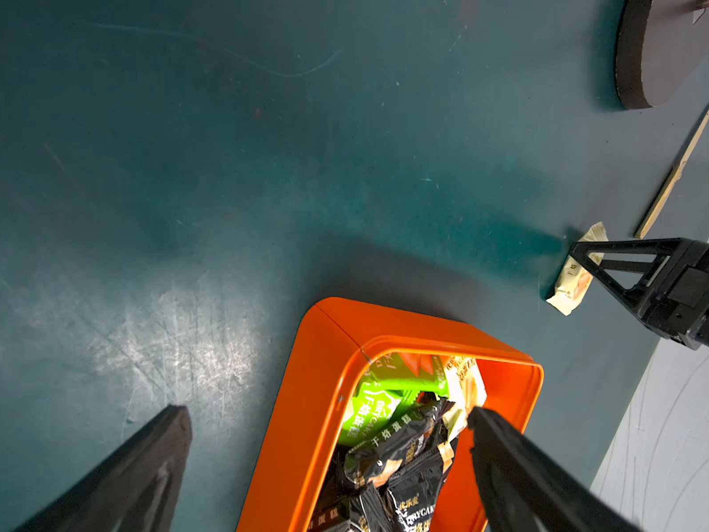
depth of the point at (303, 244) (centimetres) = 16
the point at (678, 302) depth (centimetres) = 25
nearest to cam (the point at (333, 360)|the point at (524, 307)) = point at (333, 360)
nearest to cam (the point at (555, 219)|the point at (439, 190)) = point at (439, 190)
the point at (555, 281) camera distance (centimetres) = 33
